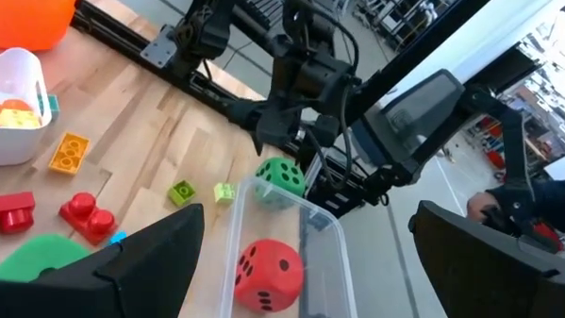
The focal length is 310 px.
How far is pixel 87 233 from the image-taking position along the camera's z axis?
0.373 m

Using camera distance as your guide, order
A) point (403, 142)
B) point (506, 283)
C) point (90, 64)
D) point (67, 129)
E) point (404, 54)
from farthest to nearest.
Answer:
1. point (403, 142)
2. point (404, 54)
3. point (90, 64)
4. point (67, 129)
5. point (506, 283)

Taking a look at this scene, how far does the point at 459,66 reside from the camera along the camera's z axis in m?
3.496

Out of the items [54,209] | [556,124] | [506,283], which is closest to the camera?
[506,283]

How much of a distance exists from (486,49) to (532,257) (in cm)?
414.3

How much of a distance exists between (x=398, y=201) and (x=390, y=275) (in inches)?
37.61

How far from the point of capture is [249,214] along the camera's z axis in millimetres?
494

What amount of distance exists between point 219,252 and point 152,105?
1.036 ft

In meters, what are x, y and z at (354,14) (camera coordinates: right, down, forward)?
(1.336, -2.693, 5.708)

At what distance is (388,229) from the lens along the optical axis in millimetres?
2456

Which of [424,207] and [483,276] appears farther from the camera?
[424,207]

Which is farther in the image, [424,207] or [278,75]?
[278,75]

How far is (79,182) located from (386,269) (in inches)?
83.19

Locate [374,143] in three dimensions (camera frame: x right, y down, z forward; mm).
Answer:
(618, -101, 2052)

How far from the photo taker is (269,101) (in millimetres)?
484

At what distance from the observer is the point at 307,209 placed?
467mm

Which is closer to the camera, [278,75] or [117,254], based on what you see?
[117,254]

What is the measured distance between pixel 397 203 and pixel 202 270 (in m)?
2.690

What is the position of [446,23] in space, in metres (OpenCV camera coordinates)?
(0.302, -0.250, 0.562)

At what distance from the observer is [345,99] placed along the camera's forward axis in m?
0.446

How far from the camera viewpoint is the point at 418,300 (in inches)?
83.36

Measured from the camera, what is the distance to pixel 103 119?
504 mm

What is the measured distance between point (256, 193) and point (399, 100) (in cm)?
230.2
